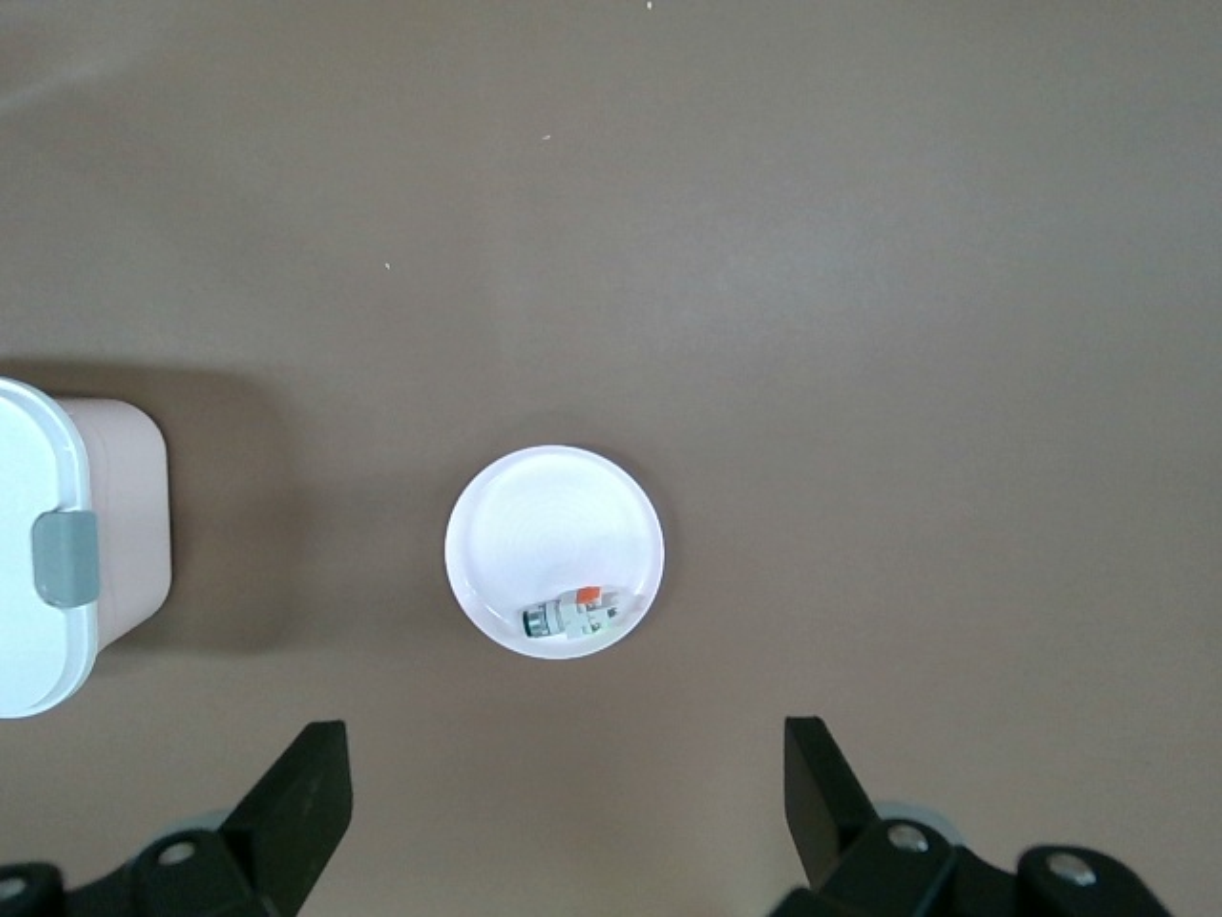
Q: Set the gripper width for the plate near [554, 520]: how wide is it?
A: approx. 185 mm
Q: Quick one: depth of the plate near [554, 520]?
A: approx. 630 mm
